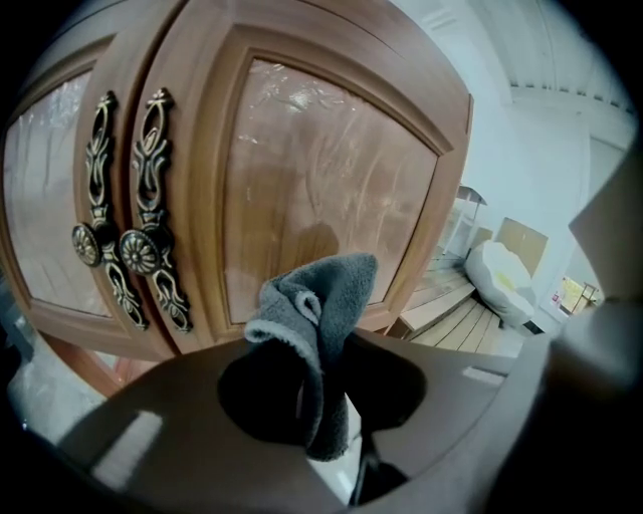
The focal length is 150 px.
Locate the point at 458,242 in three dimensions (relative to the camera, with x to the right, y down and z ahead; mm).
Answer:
(1811, -170, 1592)

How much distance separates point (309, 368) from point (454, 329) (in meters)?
0.995

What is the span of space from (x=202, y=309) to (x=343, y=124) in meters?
0.153

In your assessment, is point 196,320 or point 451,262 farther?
point 451,262

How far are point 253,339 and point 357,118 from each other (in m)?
0.144

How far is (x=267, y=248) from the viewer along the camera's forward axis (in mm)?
93

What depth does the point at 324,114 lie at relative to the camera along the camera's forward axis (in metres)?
0.068

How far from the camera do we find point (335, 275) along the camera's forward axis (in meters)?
0.090

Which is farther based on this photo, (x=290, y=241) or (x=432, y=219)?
(x=432, y=219)

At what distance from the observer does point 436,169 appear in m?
0.118

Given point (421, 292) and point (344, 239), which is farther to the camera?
point (421, 292)

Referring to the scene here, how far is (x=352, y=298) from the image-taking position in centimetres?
8.4

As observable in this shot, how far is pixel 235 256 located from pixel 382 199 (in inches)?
4.47

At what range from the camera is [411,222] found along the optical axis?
13.9 centimetres

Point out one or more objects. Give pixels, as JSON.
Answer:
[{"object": "folded grey cloth", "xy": [319, 296]}]

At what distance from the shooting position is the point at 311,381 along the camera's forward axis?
3.08 inches

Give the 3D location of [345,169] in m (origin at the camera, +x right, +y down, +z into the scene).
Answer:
(0.016, -0.056, 0.090)

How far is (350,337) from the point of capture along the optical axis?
7.9cm
